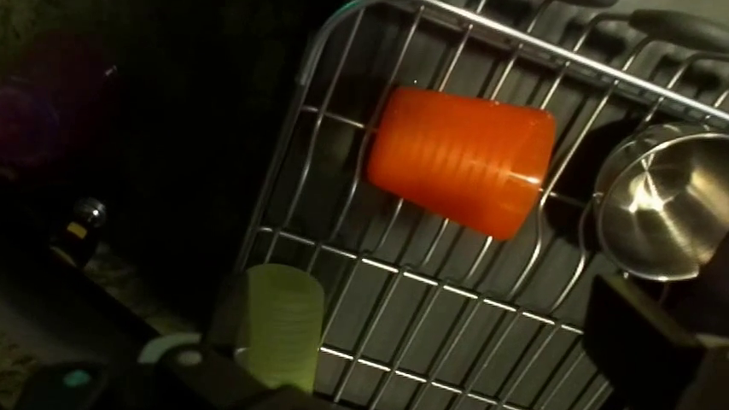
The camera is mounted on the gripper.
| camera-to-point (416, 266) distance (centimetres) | 46 |
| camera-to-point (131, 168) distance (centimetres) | 45 |
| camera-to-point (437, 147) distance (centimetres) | 34 |
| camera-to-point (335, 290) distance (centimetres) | 46 |
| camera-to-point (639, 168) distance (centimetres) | 40 |
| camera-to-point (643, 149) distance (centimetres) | 36 |
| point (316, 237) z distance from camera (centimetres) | 44 |
